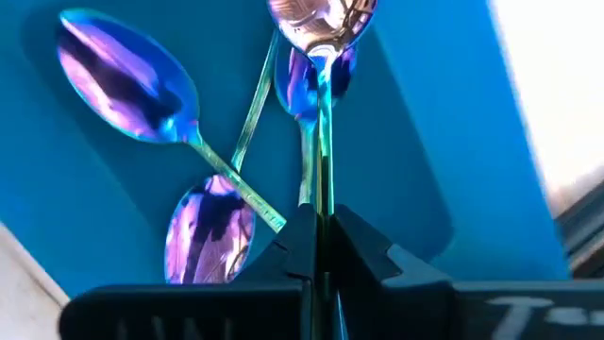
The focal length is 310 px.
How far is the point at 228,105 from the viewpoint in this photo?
0.17 m

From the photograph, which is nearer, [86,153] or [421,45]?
[86,153]

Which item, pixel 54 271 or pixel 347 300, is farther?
pixel 54 271

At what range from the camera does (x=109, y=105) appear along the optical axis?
13.7 centimetres

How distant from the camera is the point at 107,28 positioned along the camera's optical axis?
128 mm

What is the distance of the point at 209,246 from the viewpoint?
0.528 feet

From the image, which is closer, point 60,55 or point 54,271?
point 60,55

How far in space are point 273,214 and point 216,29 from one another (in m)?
0.10

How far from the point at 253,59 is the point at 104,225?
4.63 inches

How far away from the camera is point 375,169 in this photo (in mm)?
194

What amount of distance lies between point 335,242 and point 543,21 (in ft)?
0.76

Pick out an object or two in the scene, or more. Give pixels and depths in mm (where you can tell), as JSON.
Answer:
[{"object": "blue tray", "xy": [426, 142], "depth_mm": 197}, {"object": "iridescent purple spoon", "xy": [321, 23]}]

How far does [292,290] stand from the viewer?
0.117ft

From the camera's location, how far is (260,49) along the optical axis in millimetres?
166

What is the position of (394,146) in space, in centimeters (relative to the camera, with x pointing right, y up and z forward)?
(5.8, 1.5, 19.5)

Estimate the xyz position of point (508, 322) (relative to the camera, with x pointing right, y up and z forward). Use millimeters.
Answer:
(25, -18, 36)

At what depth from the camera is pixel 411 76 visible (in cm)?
18.6
